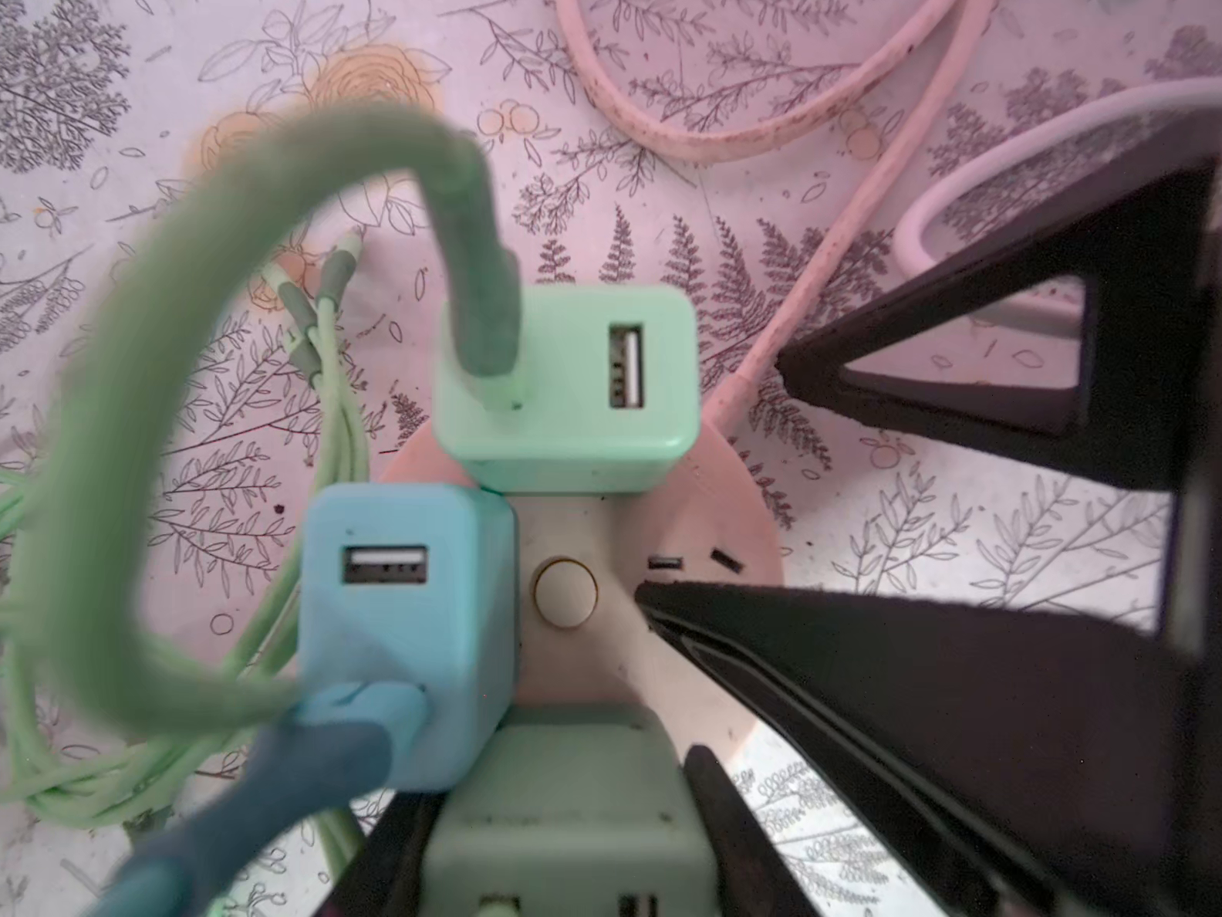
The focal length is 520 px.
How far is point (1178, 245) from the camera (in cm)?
7.1
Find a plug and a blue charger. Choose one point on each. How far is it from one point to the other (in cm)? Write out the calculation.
Plug: at (566, 849), depth ≈ 6.6 cm
Blue charger: at (404, 633), depth ≈ 7.4 cm
Gap in the image plane ≈ 3.3 cm
Depth gap = 7.4 - 6.6 = 0.8 cm
Straight-line distance = sqrt(gap in the image plane^2 + depth gap^2) = sqrt(3.3^2 + 0.8^2) = 3.4 cm
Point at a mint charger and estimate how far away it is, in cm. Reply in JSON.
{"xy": [566, 394], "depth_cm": 7.4}
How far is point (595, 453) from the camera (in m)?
0.076
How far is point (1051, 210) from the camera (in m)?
0.081
